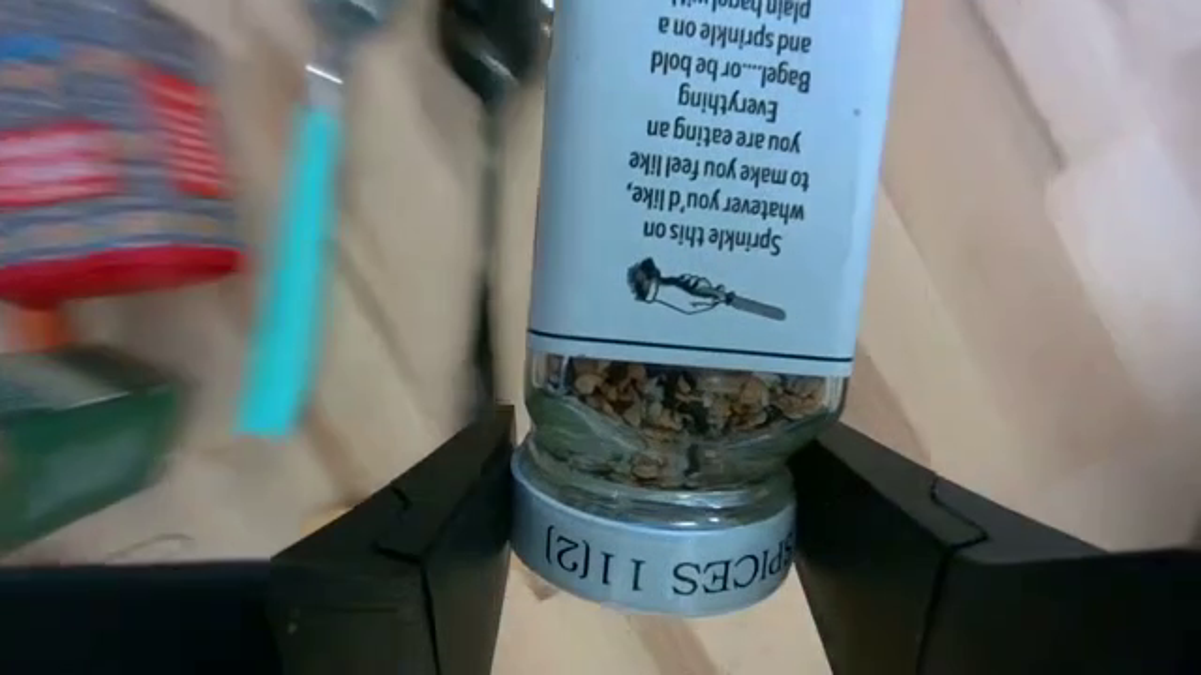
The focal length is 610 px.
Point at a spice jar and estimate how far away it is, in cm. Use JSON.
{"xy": [719, 94], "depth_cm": 7.0}
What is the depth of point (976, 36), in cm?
20.1
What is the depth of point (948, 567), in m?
0.06
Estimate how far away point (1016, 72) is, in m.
0.20
